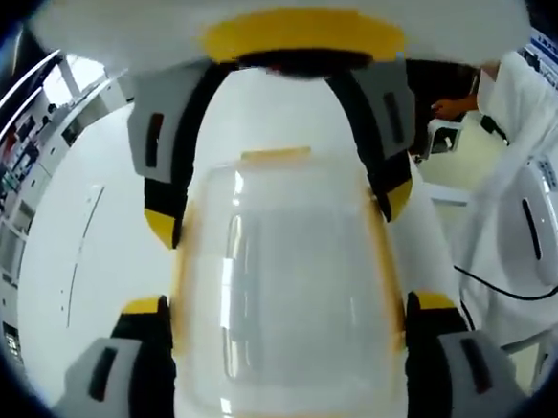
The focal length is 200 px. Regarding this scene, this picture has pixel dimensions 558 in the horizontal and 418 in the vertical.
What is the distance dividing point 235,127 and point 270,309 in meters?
0.29

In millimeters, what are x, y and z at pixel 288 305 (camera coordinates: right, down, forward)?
(8, 90, 173)

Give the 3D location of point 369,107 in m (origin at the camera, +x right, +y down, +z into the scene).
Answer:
(0.040, -0.045, 0.075)

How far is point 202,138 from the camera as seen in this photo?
1.070 feet

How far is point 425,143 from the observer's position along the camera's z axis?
66.3cm

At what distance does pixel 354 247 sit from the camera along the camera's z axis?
19.7 cm

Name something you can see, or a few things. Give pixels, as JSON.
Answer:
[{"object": "clear storage box", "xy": [286, 290]}, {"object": "white table", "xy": [100, 253]}]

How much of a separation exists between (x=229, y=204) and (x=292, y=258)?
10.2 centimetres

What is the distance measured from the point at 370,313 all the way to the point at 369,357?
0.04 meters

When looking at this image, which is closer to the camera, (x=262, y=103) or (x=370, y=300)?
(x=370, y=300)

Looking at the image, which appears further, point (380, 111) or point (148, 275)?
point (148, 275)

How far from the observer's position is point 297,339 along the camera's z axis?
155 mm

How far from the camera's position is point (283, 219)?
223 mm

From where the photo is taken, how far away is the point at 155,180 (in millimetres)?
91

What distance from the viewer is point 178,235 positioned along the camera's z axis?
0.416 ft

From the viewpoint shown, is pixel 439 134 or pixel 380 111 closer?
pixel 380 111

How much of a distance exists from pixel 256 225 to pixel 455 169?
1.72 metres

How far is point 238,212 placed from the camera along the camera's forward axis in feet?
0.77
